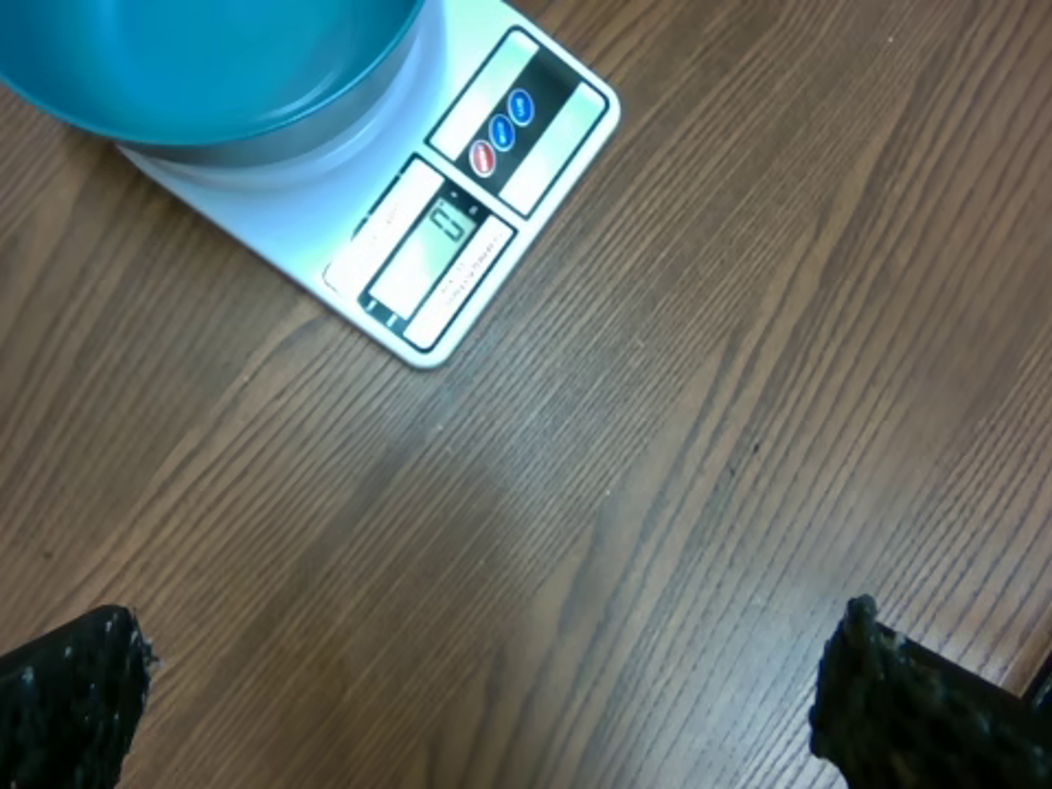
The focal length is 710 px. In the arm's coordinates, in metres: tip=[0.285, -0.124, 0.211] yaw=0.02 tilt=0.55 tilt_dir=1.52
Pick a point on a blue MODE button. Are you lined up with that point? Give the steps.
Blue MODE button: at (522, 106)
Where the gripper would land: (471, 520)
Offset right in the picture: about 0.020 m
Offset up in the picture: about 0.180 m
Picture right, in the arm's axes = (cos(yaw), sin(yaw)) = (cos(0.02), sin(0.02)) = (1.000, 0.020)
Picture up, in the arm's axes = (-sin(yaw), cos(yaw)) = (-0.020, 1.000)
Move = offset right * picture right + offset up * picture up = 0.020 * (1.000, 0.020) + 0.180 * (-0.020, 1.000) = (0.016, 0.180) m
Target = tip + move = (0.285, -0.124) + (0.016, 0.180) = (0.301, 0.056) m
Length of the move = sqrt(0.016^2 + 0.180^2) = 0.181 m
Lined up (within 0.02 m)? 0.181 >= 0.02, so no
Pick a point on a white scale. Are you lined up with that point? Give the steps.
White scale: at (395, 218)
Where the gripper would land: (471, 520)
Offset right in the picture: about -0.034 m
Offset up in the picture: about 0.128 m
Picture right, in the arm's axes = (cos(yaw), sin(yaw)) = (cos(0.02), sin(0.02)) = (1.000, 0.020)
Picture up, in the arm's axes = (-sin(yaw), cos(yaw)) = (-0.020, 1.000)
Move = offset right * picture right + offset up * picture up = -0.034 * (1.000, 0.020) + 0.128 * (-0.020, 1.000) = (-0.037, 0.127) m
Target = tip + move = (0.285, -0.124) + (-0.037, 0.127) = (0.248, 0.003) m
Length of the move = sqrt((-0.037)^2 + 0.127^2) = 0.132 m
Lined up (within 0.02 m)? 0.132 >= 0.02, so no
